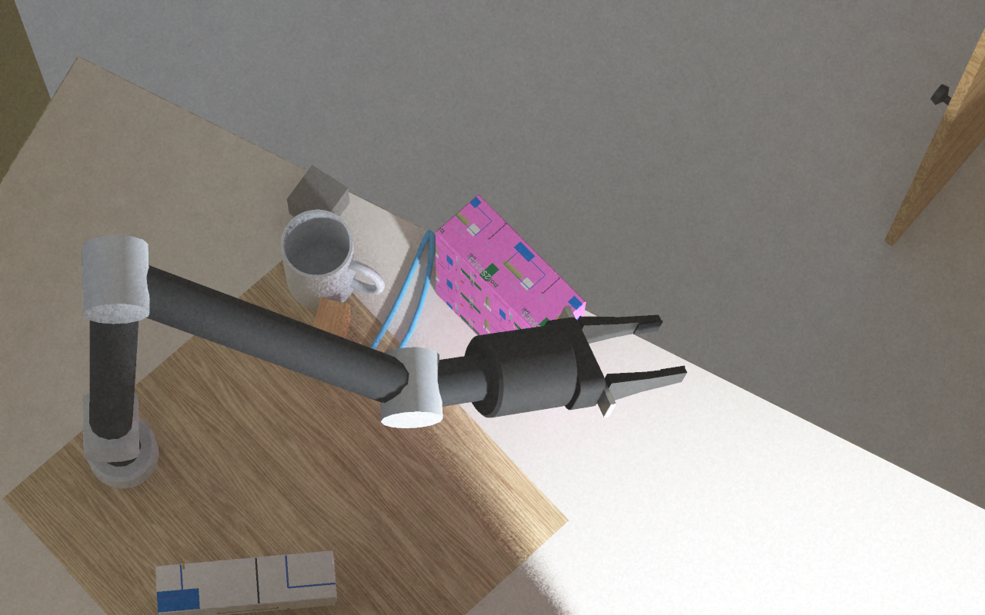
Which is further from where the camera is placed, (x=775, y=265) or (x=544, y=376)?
(x=775, y=265)

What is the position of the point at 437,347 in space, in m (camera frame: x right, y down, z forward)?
(-0.056, 0.041, 2.800)

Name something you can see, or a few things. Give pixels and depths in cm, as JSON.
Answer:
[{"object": "block", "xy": [318, 194], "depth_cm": 280.0}]

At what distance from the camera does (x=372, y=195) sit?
376.7 centimetres

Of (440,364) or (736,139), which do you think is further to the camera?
(736,139)

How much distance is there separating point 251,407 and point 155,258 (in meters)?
0.19

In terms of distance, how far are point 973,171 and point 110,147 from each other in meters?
1.42

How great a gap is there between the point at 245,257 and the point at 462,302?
0.24 meters

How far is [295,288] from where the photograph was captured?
277.3 centimetres

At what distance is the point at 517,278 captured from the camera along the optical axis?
2.62 m

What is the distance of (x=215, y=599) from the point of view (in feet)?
8.79

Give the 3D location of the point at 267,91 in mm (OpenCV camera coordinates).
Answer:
(-314, -302, 3812)

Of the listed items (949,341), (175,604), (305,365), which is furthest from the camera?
(949,341)

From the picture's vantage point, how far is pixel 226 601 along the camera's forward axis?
8.788 ft

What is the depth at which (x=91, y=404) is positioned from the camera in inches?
100.14

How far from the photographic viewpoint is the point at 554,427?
2.78 meters

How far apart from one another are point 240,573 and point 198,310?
51.1 cm

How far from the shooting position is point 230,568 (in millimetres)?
2689
